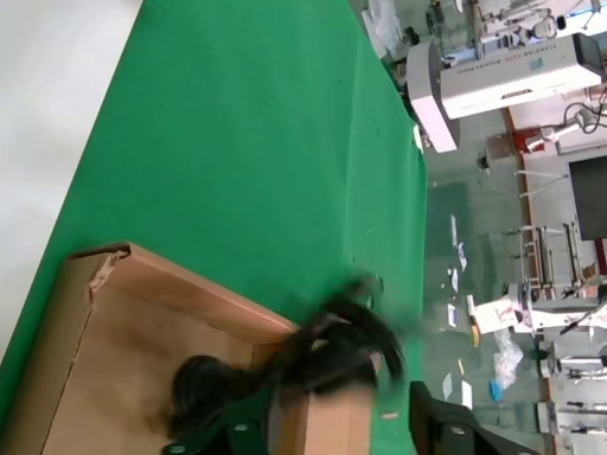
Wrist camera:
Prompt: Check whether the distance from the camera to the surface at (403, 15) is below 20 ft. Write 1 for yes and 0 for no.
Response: 1

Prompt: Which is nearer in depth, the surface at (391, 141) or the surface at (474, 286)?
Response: the surface at (391, 141)

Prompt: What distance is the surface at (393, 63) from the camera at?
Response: about 9.8 ft

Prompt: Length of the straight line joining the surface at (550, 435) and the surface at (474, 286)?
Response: about 10.2 ft

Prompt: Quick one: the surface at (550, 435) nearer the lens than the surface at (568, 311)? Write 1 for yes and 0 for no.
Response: 0

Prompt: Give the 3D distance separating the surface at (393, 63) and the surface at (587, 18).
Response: about 11.9 ft

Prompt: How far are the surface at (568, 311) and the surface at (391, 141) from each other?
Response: about 16.8 ft

